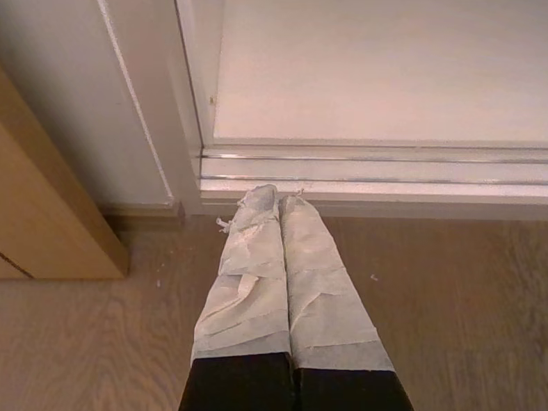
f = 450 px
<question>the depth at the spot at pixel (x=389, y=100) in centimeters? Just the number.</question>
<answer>84.1</answer>
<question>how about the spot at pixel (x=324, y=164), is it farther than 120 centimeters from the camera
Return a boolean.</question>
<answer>false</answer>
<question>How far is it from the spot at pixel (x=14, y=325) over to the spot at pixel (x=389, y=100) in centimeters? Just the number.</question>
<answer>75.3</answer>
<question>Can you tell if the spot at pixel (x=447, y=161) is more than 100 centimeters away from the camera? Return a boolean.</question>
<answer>false</answer>
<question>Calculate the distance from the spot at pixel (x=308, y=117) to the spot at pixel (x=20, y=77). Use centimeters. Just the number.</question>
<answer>48.4</answer>
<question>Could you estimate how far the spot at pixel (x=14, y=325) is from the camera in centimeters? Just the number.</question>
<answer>69.9</answer>
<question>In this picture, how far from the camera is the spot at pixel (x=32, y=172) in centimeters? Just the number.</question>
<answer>42.9</answer>
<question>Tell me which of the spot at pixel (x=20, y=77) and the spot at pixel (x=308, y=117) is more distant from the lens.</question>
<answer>spot at pixel (x=308, y=117)</answer>
